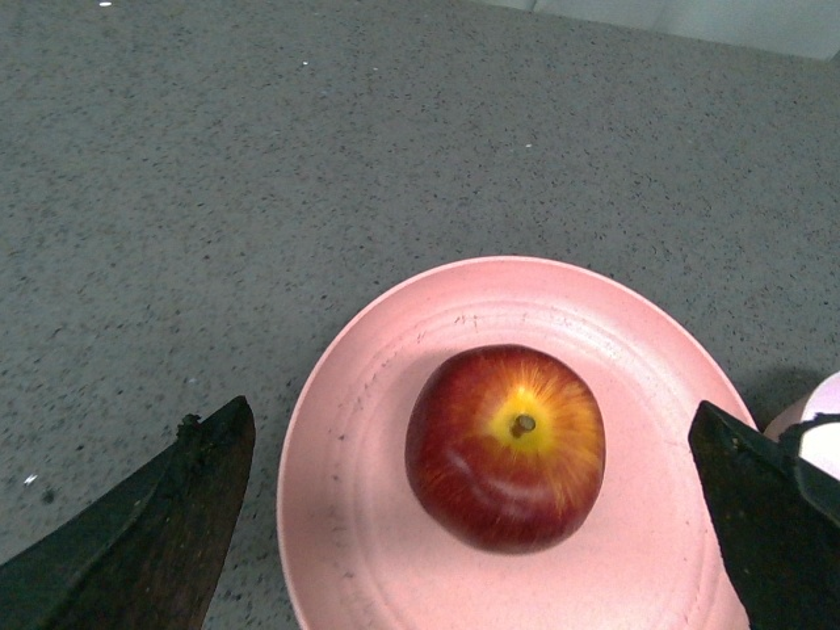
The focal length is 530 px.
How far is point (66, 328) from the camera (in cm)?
25.2
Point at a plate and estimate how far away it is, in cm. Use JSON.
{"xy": [369, 561], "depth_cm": 22.4}
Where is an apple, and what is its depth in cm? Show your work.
Pixel: (505, 452)
Endpoints: (504, 345), (504, 551)
Size in the image = 551 - 345 = 206 px
Actual size ≈ 7.4 cm
Distance = focal length * actual size / size in the image = 530 * 7.4 / 206 = 19.0 cm
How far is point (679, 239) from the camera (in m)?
0.336
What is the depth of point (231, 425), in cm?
8.8
